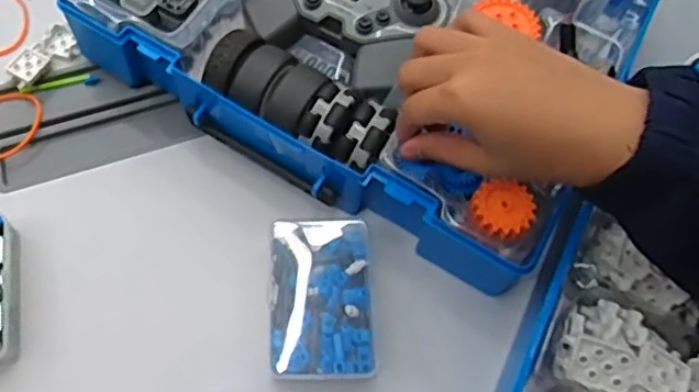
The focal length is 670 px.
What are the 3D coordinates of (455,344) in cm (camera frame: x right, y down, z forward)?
(6.3, 8.9, 43.9)

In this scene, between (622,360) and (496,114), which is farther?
(622,360)

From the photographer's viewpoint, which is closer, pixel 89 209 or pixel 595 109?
pixel 595 109

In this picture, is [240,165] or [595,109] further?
[240,165]

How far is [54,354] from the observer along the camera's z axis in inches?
16.42

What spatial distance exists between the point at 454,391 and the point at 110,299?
0.223m

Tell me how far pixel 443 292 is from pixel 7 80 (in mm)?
361

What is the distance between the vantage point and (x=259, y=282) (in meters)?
0.440

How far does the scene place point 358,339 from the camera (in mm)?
409

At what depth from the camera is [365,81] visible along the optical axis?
1.534 feet

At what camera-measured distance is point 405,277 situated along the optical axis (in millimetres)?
452

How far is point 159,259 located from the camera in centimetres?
44.5

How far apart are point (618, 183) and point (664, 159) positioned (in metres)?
0.024

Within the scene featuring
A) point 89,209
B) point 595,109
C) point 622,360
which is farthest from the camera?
point 89,209

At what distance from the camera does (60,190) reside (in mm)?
459

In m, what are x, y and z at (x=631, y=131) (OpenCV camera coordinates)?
(0.129, -0.032, 0.326)

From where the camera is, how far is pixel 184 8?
446 millimetres

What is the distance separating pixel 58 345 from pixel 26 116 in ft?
0.573

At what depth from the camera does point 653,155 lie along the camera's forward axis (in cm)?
32.3

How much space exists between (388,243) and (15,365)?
0.818 feet

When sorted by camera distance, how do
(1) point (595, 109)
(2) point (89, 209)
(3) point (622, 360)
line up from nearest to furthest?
(1) point (595, 109)
(3) point (622, 360)
(2) point (89, 209)

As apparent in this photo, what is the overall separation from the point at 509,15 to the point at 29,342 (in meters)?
0.382

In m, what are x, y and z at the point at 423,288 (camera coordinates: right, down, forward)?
(0.045, 0.057, 0.450)
